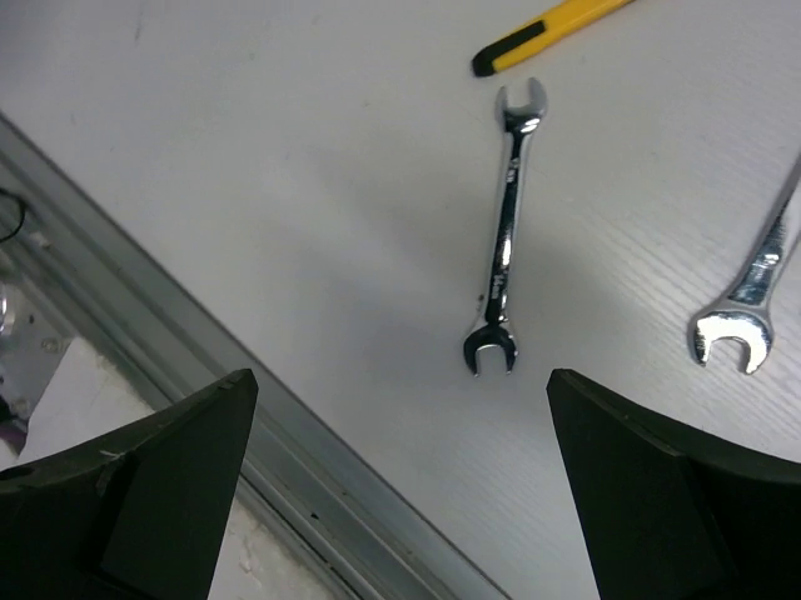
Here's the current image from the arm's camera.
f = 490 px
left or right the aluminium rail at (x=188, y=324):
Left.
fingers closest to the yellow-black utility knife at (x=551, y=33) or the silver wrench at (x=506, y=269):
The silver wrench.
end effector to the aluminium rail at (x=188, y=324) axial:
13.5 cm.
